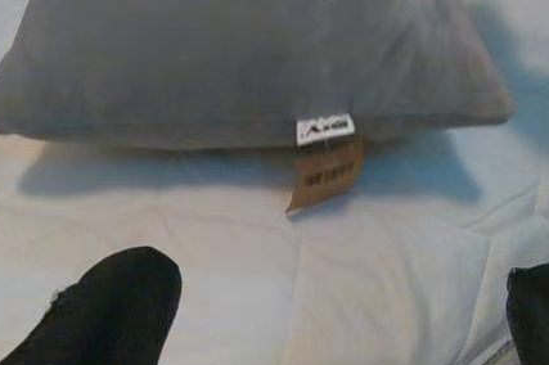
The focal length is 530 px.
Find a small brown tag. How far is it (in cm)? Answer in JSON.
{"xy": [324, 165], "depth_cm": 28.5}
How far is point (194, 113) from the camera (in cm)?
26.9
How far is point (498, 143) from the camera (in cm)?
33.3
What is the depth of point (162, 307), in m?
0.094
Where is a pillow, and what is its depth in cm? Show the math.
Pixel: (242, 32)
Opposite edges: (14, 39), (480, 39)
Apparent size = 480 - 14 = 466 px
Physical size ≈ 22.5 cm
Depth = focal length × physical size / apparent size = 530 × 22.5 / 466 = 25.6 cm
